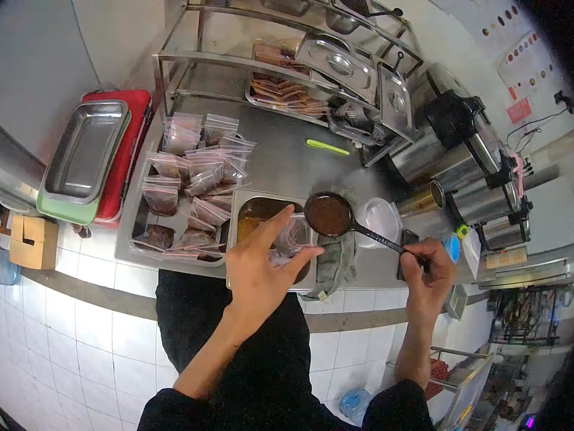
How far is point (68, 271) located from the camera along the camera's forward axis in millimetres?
790

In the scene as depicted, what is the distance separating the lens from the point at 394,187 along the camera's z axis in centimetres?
60.9

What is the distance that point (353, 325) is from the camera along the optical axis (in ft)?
4.74

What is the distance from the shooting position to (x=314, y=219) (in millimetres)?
206

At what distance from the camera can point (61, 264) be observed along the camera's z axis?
77.9cm

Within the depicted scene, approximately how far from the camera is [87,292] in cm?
83.7

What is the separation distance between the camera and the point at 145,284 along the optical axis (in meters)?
1.02

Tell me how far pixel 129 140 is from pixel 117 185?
0.11 metres

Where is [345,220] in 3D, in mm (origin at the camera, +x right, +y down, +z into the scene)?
(57, 4, 210)

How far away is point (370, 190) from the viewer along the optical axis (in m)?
0.61

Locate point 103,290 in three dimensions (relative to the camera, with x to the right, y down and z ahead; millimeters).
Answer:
(-1042, 431, 888)

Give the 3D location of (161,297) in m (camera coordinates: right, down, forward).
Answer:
(-0.305, 0.203, 0.451)

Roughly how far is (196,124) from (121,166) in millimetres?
195

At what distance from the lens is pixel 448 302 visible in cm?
148.8

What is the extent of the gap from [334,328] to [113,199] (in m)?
1.50
